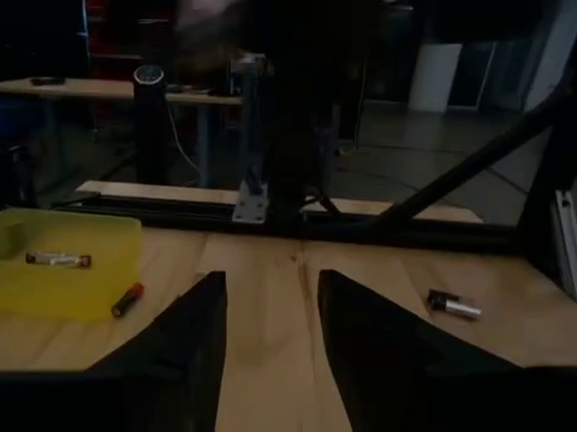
**Is the yellow bin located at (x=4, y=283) leftward or rightward of the gripper?**
left

**please estimate depth for the yellow bin**
40.1 centimeters

